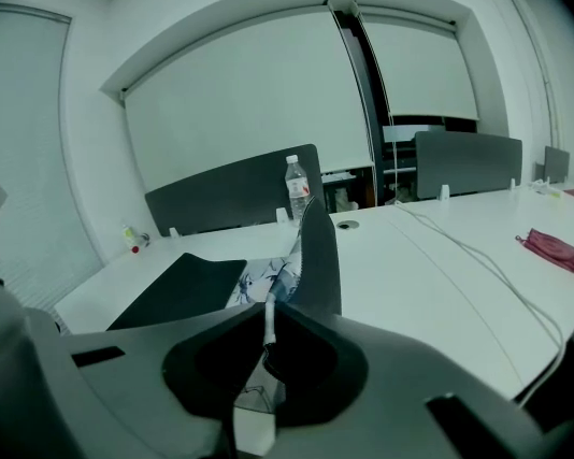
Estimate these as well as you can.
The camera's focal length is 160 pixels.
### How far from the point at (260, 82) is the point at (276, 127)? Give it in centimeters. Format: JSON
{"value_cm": 22.5}

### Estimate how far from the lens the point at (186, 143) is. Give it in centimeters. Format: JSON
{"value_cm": 66.3}

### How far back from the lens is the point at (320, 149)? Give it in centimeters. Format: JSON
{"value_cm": 65.8}

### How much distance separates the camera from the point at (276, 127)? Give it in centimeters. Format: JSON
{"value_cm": 62.7}

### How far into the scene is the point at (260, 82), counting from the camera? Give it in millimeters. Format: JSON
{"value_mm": 547}

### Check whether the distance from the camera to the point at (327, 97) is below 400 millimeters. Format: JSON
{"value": false}

